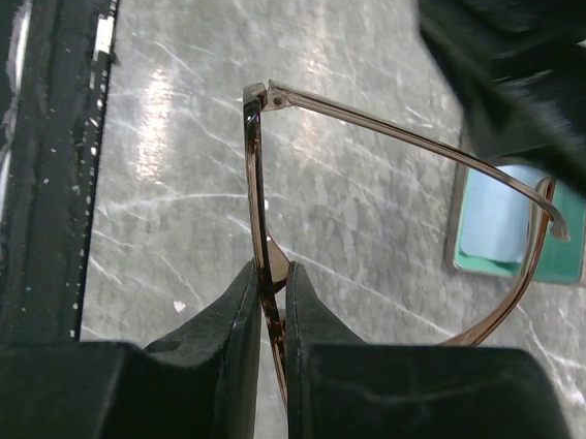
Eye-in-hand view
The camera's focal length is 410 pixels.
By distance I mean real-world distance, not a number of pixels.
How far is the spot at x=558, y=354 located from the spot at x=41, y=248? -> The distance is about 44.9 centimeters.
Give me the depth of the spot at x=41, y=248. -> About 30.6 centimeters from the camera.
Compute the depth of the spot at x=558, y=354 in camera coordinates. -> Depth: 36.7 centimeters.
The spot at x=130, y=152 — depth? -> Close to 32.2 centimeters.
